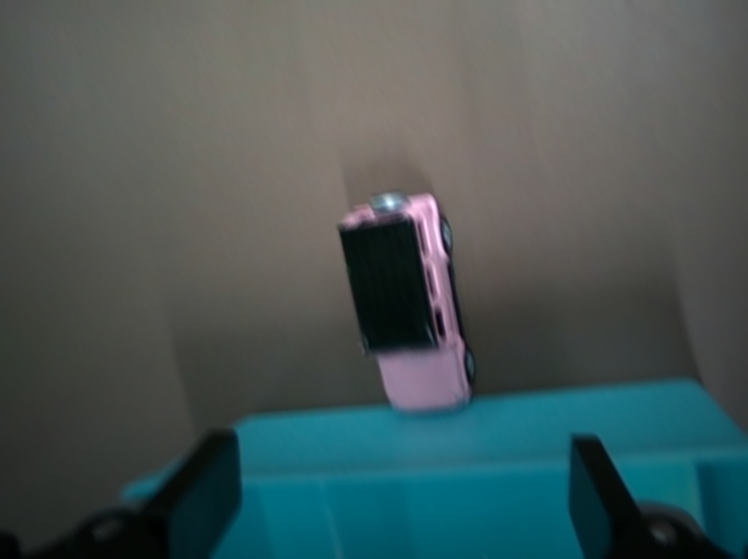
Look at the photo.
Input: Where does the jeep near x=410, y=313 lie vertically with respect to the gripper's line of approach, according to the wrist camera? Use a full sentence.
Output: To bring the jaws onto the jeep near x=410, y=313 vertically in the wrist view, the gripper should travel 0.8 cm up.
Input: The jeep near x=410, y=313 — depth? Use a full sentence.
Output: The jeep near x=410, y=313 is at a depth of 29.2 cm.
